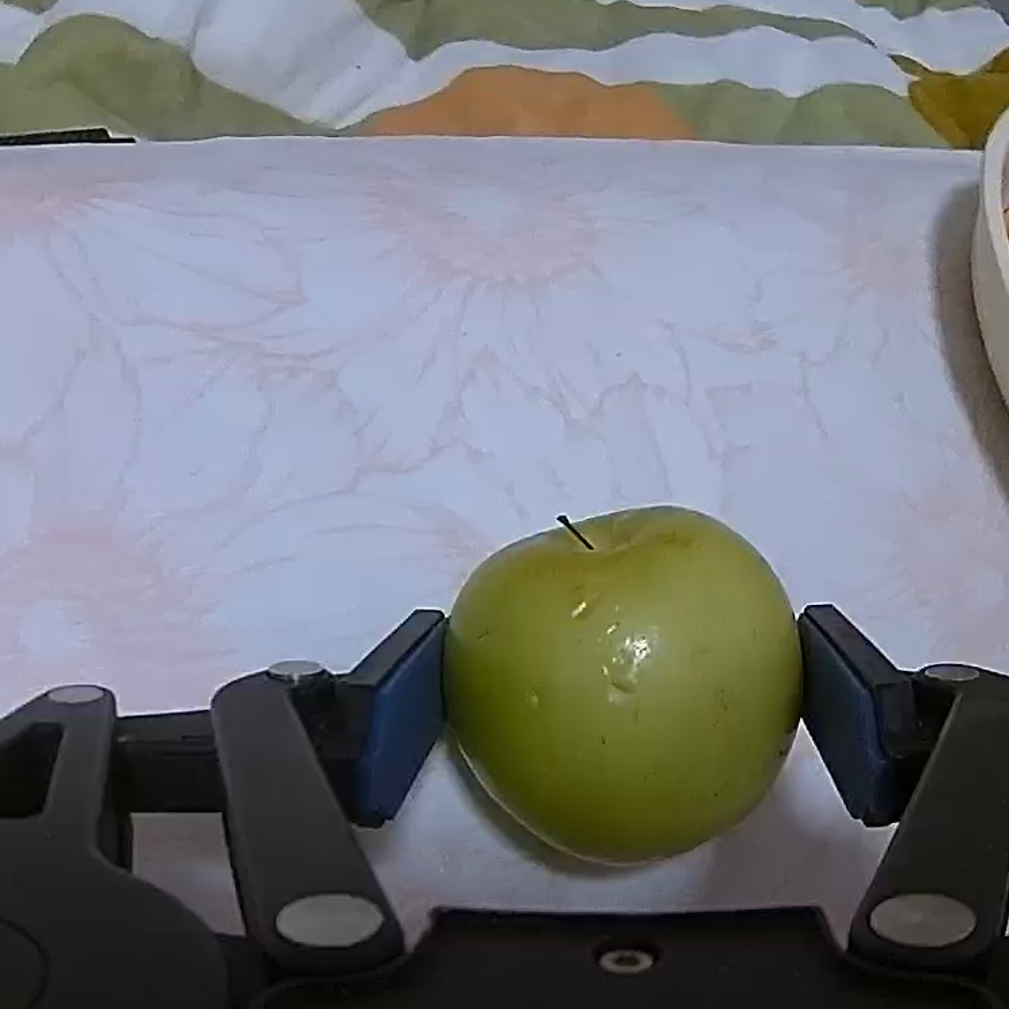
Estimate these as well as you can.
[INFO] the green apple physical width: 50 mm
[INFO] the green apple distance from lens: 124 mm
